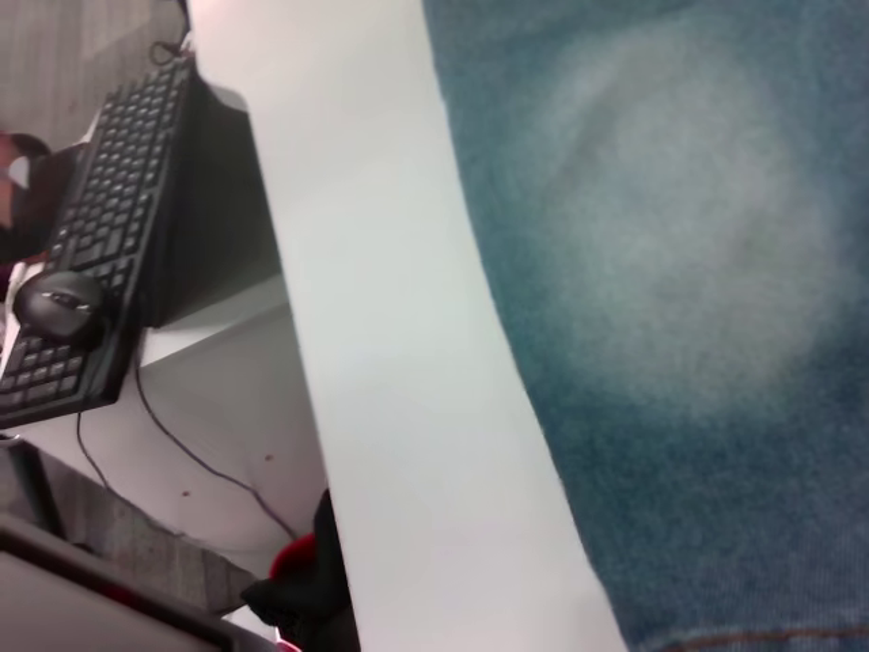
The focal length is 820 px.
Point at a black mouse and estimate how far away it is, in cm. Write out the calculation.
Position in the image: (61, 304)
Endpoints: (54, 341), (64, 272)
Apparent size = √((64 − 54)² + (341 − 272)²) = 70 px
Actual size ≈ 5.7 cm
Depth = focal length × actual size ÷ apparent size = 820 × 5.7 ÷ 70 = 66.8 cm
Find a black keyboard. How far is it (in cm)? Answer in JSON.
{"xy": [106, 224], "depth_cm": 71.5}
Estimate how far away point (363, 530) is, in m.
0.25
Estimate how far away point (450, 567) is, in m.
0.23
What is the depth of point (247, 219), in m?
0.73
